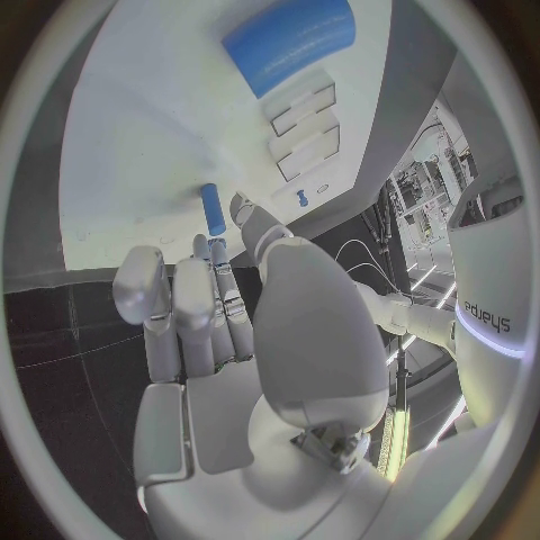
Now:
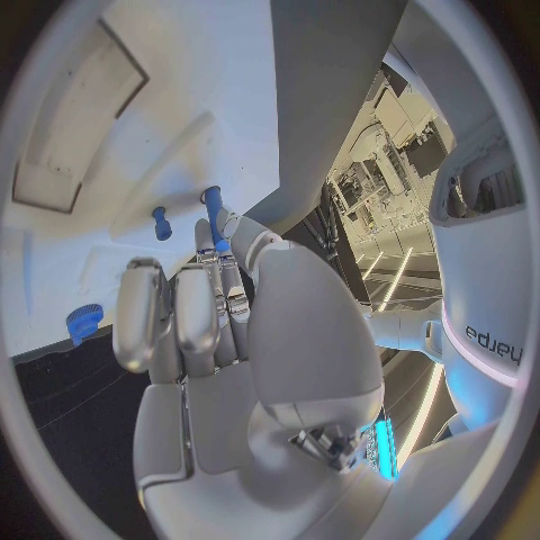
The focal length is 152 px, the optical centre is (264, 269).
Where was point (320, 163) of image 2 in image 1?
[380, 174]
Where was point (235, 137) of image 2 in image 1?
[340, 164]
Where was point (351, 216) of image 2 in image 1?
[408, 218]
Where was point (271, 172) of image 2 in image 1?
[350, 179]
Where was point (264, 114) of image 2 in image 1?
[355, 154]
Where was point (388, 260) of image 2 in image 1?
[440, 276]
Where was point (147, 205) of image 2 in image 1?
[294, 188]
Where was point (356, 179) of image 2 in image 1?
[416, 179]
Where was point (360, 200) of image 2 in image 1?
[419, 203]
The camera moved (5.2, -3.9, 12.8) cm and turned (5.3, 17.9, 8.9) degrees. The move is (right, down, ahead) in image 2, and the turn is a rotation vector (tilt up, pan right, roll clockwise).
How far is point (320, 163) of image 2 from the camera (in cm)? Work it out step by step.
Same point in image 1: (380, 174)
Lens distortion: too large to triangulate
Depth by eye ≈ 24.5 cm
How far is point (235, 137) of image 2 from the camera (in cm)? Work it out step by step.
Same point in image 1: (340, 164)
Lens distortion: too large to triangulate
Depth by eye ≈ 10.0 cm
